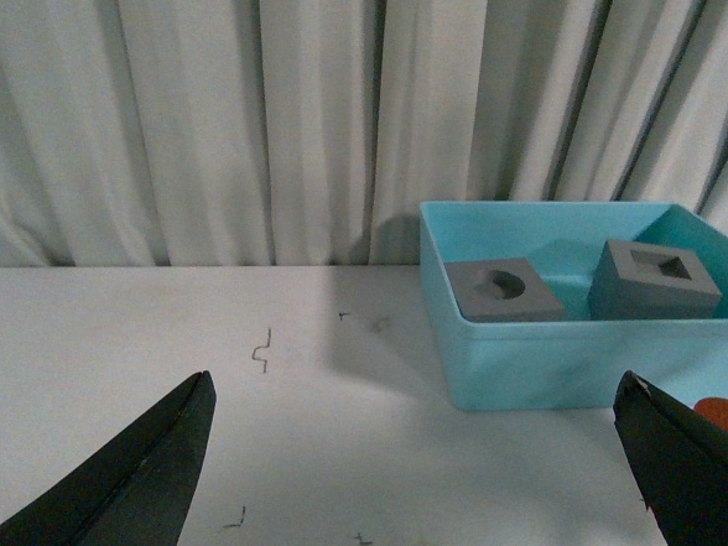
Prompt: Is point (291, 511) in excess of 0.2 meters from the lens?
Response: Yep.

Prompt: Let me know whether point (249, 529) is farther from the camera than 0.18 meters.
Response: Yep.

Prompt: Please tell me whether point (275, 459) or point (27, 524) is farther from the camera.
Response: Point (275, 459).

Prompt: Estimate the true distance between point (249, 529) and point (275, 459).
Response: 0.059 meters.

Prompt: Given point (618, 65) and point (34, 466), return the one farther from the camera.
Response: Point (618, 65).

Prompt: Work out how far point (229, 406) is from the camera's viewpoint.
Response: 0.439 meters.

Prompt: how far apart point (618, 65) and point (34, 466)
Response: 0.648 meters.

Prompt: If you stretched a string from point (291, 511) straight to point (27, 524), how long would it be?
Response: 0.326 meters.

